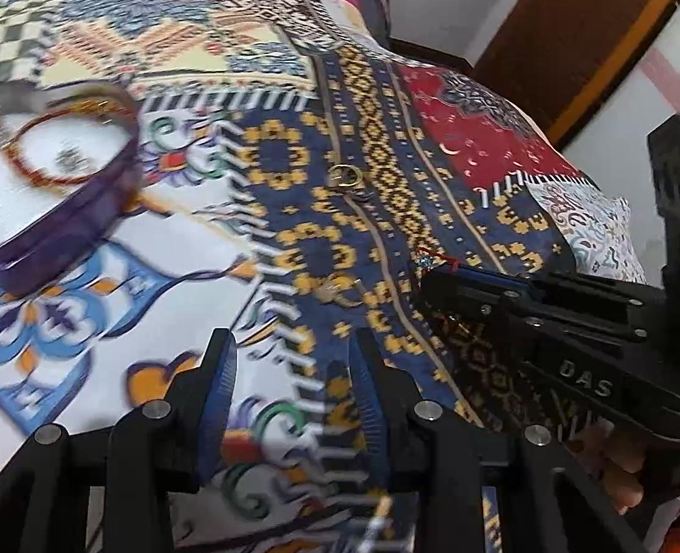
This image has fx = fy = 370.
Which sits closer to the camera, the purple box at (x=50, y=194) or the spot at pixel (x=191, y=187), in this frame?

The purple box at (x=50, y=194), by the look of it.

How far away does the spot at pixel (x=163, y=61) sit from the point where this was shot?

The camera is 6.5 inches from the spot at pixel (x=163, y=61).

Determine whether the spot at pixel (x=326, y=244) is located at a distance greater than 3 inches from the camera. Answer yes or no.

Yes

